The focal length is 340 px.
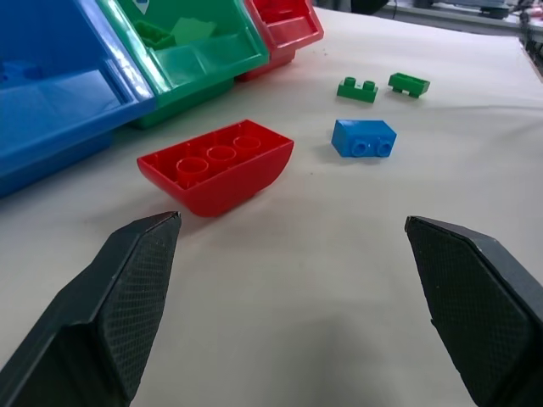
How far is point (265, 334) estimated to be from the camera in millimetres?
106

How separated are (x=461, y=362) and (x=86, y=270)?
0.081 metres

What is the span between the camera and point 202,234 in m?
0.141

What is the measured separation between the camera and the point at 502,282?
63 millimetres

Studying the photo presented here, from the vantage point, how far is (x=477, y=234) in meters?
0.079

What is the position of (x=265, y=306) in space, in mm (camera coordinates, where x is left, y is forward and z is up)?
(2, 115, -35)

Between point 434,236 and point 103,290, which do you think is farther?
point 434,236

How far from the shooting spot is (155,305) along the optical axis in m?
0.079

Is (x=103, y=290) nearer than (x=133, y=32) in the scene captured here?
Yes

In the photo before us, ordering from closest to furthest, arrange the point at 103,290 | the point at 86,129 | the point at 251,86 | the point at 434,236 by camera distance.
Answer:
1. the point at 103,290
2. the point at 434,236
3. the point at 86,129
4. the point at 251,86

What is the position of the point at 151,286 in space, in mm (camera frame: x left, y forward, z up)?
(27, 76, -19)

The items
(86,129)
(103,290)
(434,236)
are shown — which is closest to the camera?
(103,290)

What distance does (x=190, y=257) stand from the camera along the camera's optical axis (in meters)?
0.131

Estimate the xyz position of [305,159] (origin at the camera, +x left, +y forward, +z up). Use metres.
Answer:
(-0.020, 0.199, 0.027)

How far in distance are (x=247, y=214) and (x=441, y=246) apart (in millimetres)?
89

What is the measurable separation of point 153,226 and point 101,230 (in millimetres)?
69

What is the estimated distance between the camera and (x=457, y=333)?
0.243 ft

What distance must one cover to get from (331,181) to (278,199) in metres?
0.036

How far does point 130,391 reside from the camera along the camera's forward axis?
0.214 ft

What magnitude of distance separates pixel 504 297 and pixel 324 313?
6.1cm

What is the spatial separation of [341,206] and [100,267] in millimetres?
122

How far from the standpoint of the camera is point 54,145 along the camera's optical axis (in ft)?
0.443
